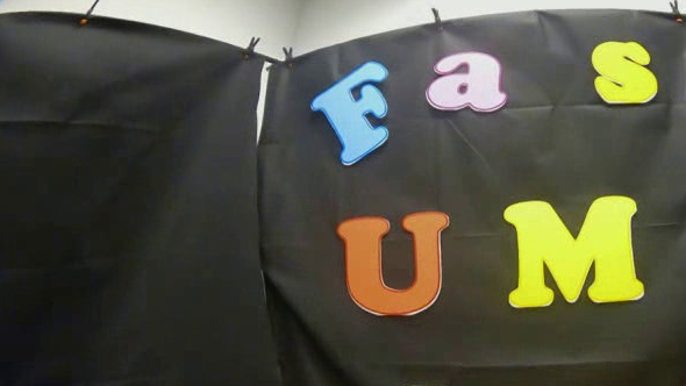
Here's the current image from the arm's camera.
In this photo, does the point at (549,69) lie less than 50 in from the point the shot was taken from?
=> yes
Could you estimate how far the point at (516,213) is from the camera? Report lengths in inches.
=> 32.7 in
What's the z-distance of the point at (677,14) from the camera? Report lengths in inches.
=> 26.9 in
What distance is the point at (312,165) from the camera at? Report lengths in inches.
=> 45.5 in
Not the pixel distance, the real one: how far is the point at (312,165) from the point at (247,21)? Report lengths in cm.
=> 104.6 cm
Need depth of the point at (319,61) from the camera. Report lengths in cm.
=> 126.5 cm
